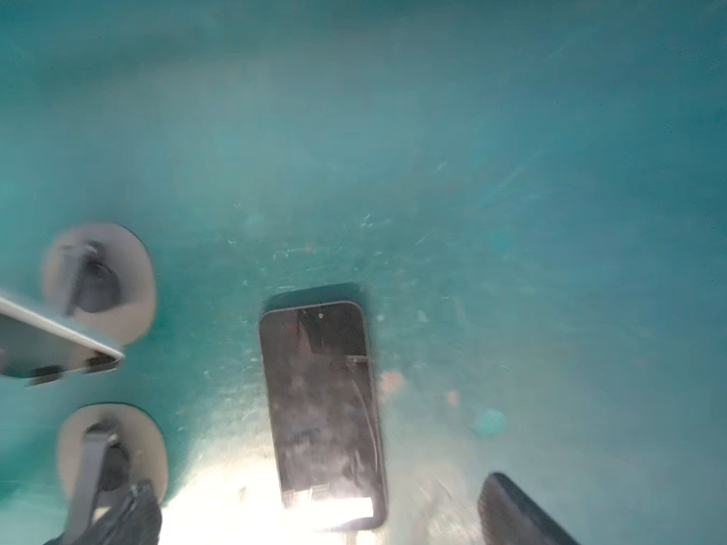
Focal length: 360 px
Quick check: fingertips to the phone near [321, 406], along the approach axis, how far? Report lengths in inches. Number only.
4.8
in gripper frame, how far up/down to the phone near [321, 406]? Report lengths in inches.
down 3.4
